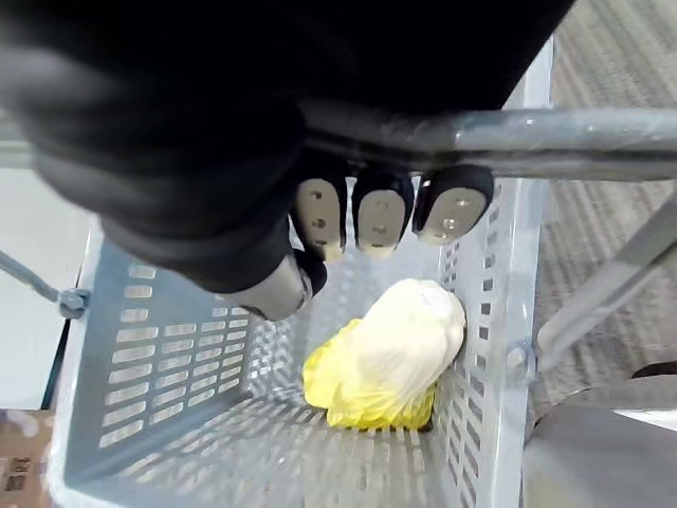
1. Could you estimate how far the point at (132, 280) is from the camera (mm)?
Depth: 242 millimetres.
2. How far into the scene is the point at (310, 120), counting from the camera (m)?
0.066 metres from the camera.
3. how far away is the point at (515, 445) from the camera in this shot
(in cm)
That's 14.1 centimetres.
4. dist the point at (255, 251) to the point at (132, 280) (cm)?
They're about 21.7 centimetres apart.
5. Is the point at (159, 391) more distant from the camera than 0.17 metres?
yes
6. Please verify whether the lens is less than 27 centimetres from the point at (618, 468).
yes
